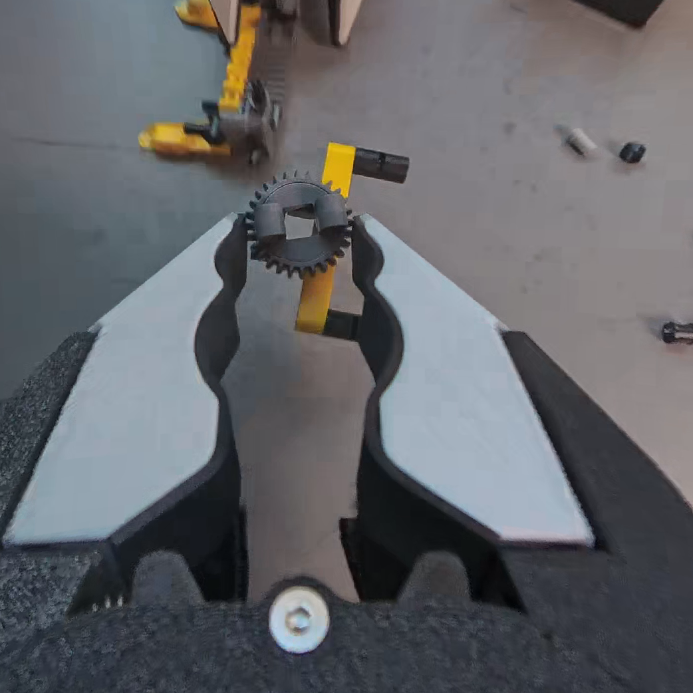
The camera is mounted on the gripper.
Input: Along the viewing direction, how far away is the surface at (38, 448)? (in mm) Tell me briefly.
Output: Measured from the camera, the surface at (38, 448) is 72 millimeters away.
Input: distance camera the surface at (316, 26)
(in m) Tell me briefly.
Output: In camera coordinates, the surface at (316, 26) has a depth of 0.206 meters.
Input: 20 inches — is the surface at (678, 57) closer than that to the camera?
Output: Yes
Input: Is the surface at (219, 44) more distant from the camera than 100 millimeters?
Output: Yes
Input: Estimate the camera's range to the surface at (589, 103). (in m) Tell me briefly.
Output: From the viewpoint of this photo, the surface at (589, 103) is 0.201 meters away.
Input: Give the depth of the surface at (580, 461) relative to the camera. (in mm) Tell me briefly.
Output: In this image, the depth of the surface at (580, 461) is roughly 77 millimeters.
